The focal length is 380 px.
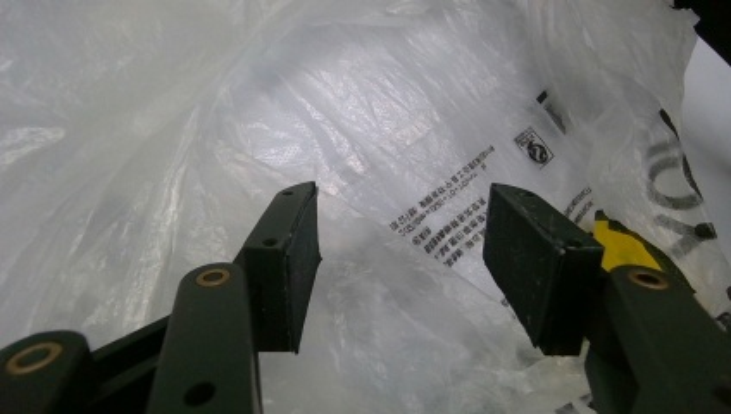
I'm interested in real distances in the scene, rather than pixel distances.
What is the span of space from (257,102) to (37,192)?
3.03 inches

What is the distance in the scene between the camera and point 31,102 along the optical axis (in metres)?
0.118

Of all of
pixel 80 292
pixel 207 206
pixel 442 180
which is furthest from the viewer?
pixel 442 180

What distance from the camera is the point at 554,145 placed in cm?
21.4

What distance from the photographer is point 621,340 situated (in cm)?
6.3

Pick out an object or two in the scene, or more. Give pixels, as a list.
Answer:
- film [406, 233]

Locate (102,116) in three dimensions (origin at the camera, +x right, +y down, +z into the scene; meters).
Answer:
(-0.088, -0.030, 0.125)

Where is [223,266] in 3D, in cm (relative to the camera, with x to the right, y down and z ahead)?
(-2.7, 1.1, 7.1)

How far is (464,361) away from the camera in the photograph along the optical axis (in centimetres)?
13.6

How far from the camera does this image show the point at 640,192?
0.583 feet

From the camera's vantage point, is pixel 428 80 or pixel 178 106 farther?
pixel 428 80

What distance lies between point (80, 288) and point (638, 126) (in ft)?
0.795

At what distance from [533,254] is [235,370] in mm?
65

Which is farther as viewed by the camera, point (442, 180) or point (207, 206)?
point (442, 180)

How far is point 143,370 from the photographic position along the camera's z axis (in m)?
0.060

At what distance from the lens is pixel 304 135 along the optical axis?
15.2cm

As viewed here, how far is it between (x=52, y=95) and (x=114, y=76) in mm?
19

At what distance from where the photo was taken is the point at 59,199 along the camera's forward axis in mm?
111
